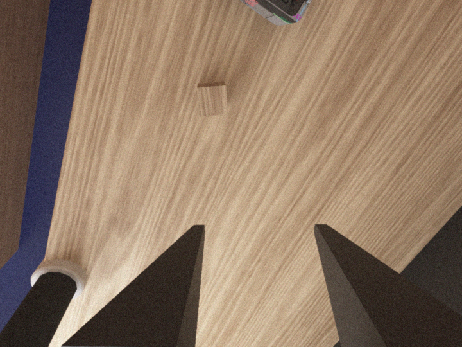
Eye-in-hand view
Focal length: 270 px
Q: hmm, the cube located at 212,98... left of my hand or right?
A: Left
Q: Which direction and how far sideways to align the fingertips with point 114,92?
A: Left 176 mm
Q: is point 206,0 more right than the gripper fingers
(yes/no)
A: No
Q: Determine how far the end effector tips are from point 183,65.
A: 302 mm
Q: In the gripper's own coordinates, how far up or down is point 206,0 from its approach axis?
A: Up 93 mm
